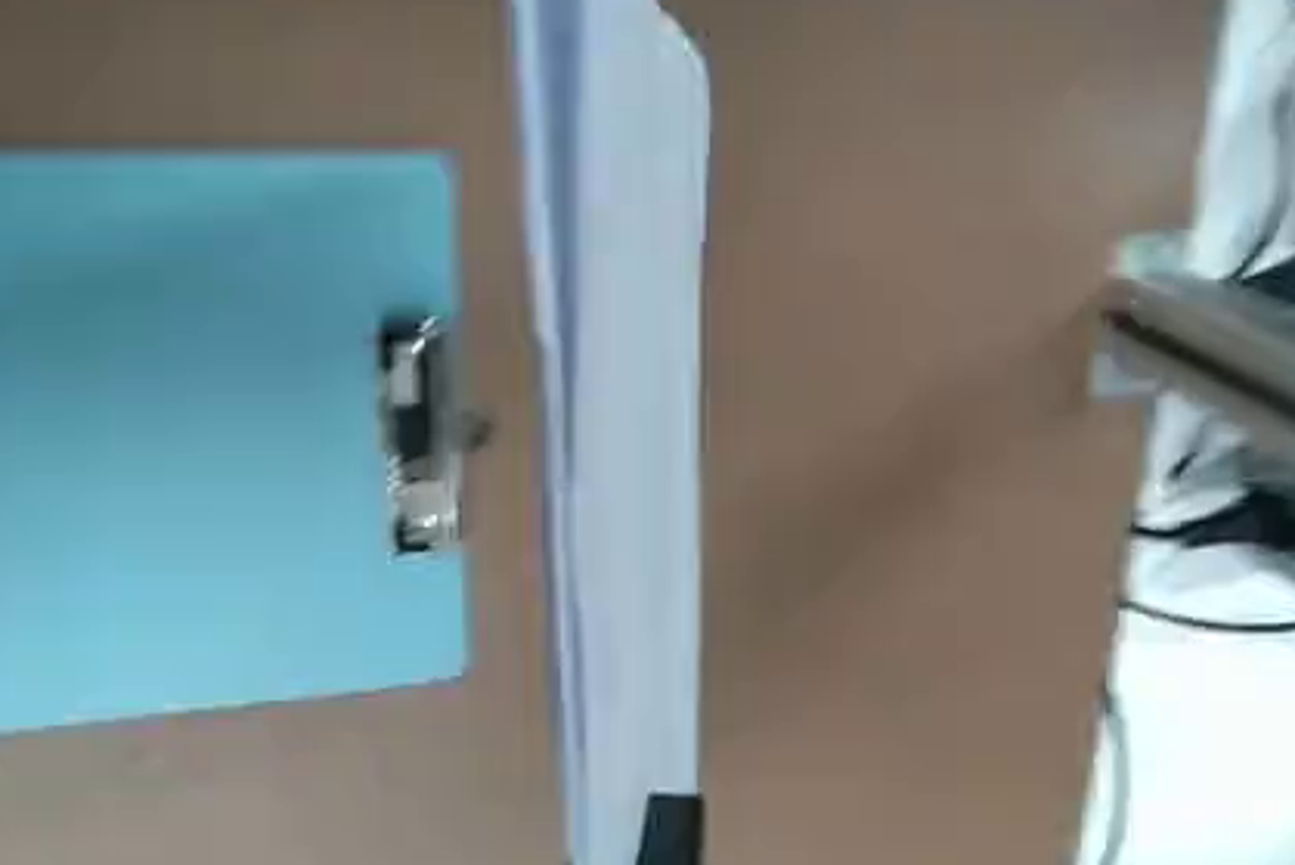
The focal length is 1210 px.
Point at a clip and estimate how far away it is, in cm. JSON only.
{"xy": [422, 479], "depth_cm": 46.5}
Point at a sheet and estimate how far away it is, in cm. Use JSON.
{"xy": [621, 364], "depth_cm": 10.3}
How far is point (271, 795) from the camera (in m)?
0.507
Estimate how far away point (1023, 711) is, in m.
0.615
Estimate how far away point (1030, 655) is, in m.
0.601
